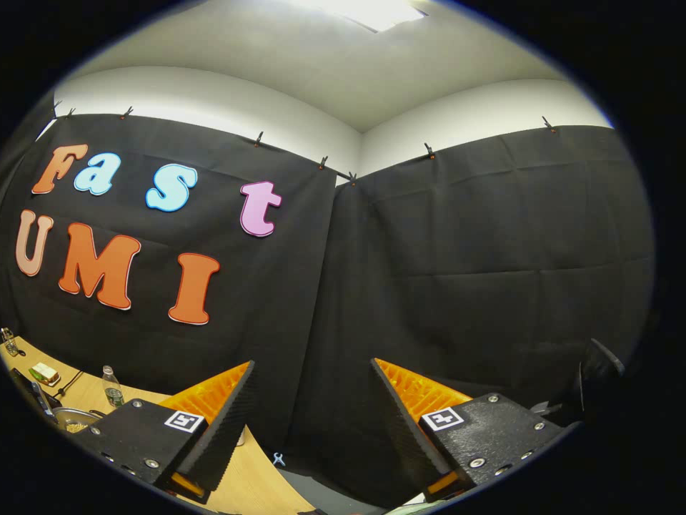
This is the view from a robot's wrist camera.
the spot at pixel (204, 269) camera distance: 0.66 metres
the spot at pixel (340, 102) / the spot at pixel (475, 338) distance: 2.78 metres
distance from camera to the spot at pixel (139, 258): 0.53 metres
